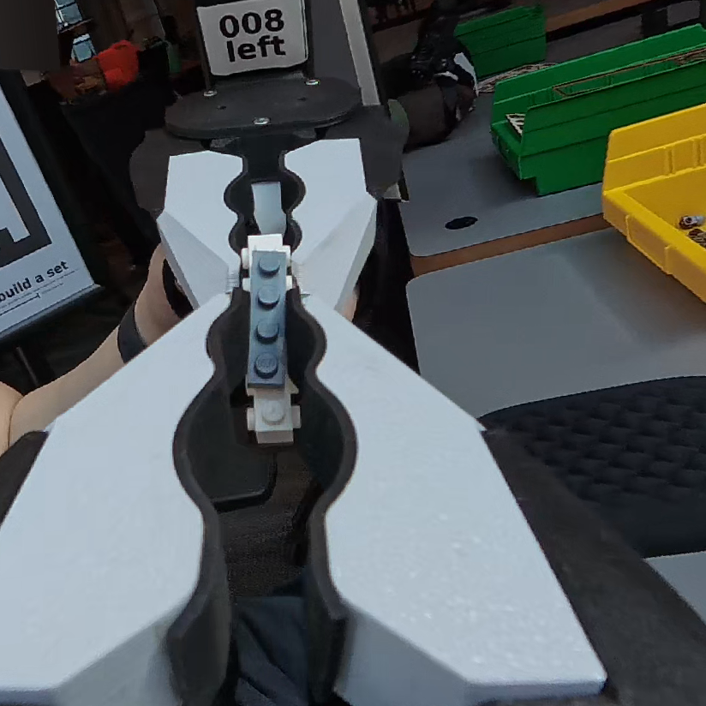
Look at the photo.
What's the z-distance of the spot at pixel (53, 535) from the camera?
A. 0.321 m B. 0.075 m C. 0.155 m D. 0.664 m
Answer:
B.
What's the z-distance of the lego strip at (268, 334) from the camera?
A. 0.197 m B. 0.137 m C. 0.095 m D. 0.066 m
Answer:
B.
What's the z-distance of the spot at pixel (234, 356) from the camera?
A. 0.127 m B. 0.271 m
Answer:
A.
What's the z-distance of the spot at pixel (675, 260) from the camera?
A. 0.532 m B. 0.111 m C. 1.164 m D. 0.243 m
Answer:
A.
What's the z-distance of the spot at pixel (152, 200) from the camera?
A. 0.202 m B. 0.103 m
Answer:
A.
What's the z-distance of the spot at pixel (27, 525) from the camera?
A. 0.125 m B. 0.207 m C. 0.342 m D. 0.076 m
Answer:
D.
